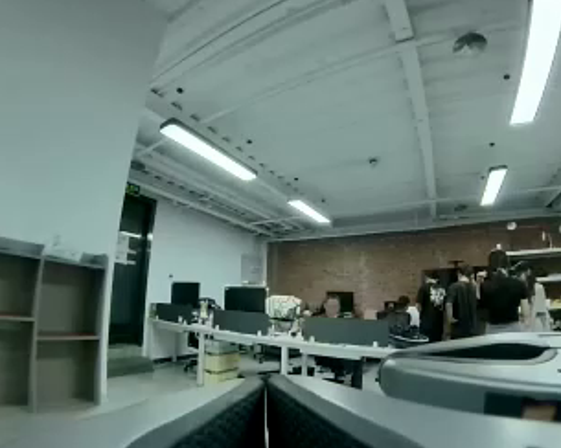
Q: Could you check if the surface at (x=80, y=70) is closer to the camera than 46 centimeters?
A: No
